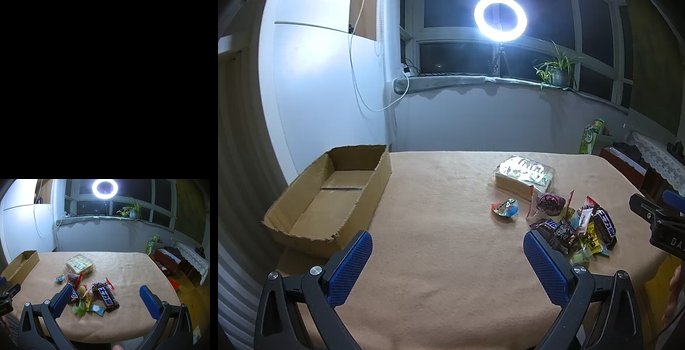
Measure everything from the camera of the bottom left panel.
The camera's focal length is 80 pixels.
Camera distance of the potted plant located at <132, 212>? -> The distance from the camera to the potted plant located at <132, 212> is 0.713 meters.
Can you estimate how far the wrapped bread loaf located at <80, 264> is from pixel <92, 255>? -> Taking depth into account, pixel <92, 255> and the wrapped bread loaf located at <80, 264> are 0.139 meters apart.
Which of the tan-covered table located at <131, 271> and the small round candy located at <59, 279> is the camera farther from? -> As for the tan-covered table located at <131, 271> and the small round candy located at <59, 279>, the farther away is the tan-covered table.
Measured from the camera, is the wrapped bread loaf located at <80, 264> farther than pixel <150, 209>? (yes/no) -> No.
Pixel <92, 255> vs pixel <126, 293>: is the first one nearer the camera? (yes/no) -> No.
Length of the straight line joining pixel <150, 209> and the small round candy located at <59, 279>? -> As the crow flies, pixel <150, 209> to the small round candy located at <59, 279> is 1.900 meters.
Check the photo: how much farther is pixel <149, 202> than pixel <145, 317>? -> Relative to the camera, pixel <149, 202> is deeper than pixel <145, 317> by 0.981 meters.
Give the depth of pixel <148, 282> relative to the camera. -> Seen from the camera, pixel <148, 282> lies at a depth of 0.278 meters.
